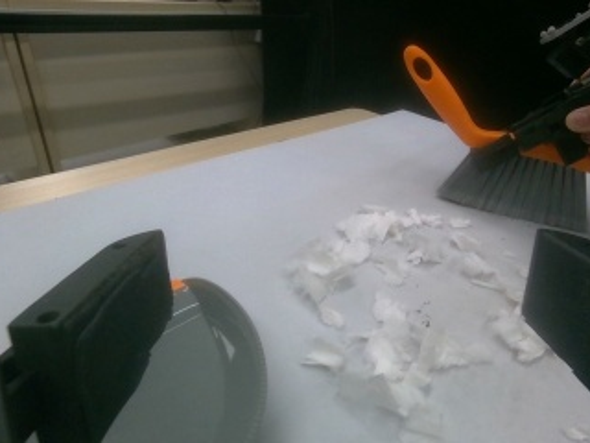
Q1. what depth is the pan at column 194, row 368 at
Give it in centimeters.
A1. 22.1 cm

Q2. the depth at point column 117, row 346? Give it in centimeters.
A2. 6.8 cm

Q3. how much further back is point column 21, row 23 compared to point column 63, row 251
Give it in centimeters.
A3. 57.3 cm

